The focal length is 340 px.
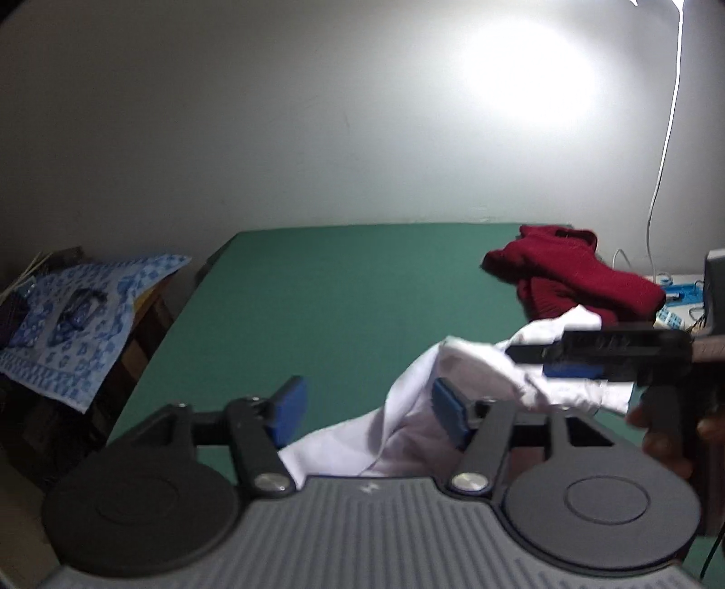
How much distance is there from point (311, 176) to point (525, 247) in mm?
446

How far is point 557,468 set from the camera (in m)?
0.062

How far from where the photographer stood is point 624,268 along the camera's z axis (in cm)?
76.1

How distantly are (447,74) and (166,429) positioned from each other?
679 millimetres

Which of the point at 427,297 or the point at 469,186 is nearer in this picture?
the point at 427,297

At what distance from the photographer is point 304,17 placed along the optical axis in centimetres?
45.4

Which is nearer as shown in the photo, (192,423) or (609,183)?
(192,423)

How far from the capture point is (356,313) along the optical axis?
19.38 inches

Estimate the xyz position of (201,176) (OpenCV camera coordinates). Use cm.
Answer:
(-39.4, -28.9, 65.9)

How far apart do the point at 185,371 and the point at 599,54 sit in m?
0.963

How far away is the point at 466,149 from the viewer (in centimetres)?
62.2

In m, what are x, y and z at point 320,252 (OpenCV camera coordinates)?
(-0.103, -0.097, 0.639)

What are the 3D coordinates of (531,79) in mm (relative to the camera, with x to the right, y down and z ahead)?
(313, -446, 514)

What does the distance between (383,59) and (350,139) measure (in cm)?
18.0

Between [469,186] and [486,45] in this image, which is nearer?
[486,45]

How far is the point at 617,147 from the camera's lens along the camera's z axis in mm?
574

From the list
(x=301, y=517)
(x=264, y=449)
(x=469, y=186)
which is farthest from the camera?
(x=469, y=186)

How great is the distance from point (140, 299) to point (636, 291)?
0.870 meters

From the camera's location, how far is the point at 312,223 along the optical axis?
734 mm

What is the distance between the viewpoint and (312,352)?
0.435 meters

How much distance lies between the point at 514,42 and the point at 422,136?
0.287m

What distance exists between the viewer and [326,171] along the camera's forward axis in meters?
0.662

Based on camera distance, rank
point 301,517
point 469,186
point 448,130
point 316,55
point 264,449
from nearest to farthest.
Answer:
point 301,517
point 264,449
point 316,55
point 448,130
point 469,186
